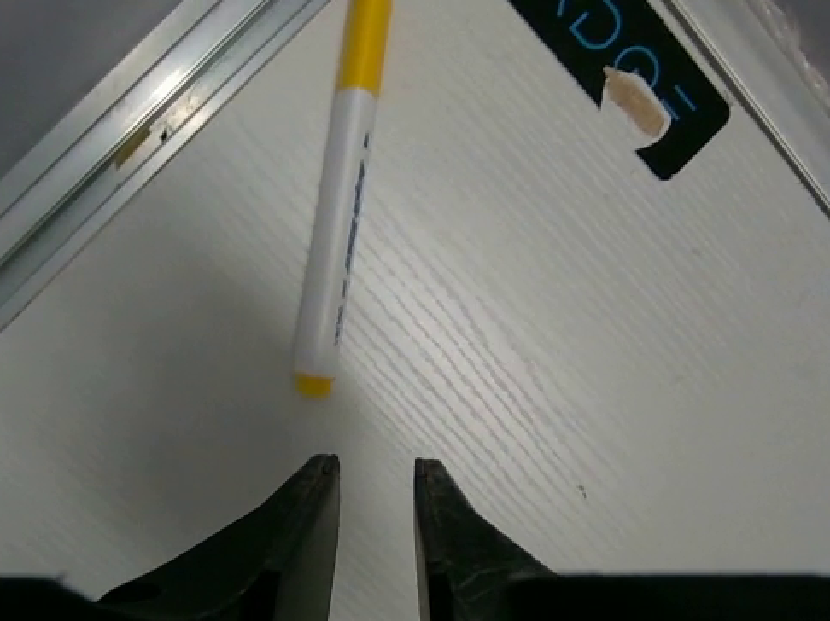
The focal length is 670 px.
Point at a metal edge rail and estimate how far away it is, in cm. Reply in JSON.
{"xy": [45, 210], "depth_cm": 22.0}
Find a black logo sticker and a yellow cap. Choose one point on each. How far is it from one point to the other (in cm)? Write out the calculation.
Black logo sticker: at (600, 24), depth ≈ 21.4 cm
Yellow cap: at (364, 7), depth ≈ 19.8 cm
Offset in the image plane ≈ 7.5 cm
Depth offset = 21.4 − 19.8 = 1.6 cm
Straight-line distance = √(offset in the image plane² + depth offset²) = √(7.5² + 1.6²) = 7.7 cm
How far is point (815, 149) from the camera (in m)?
0.25
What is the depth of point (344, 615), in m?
0.23
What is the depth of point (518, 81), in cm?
21.3
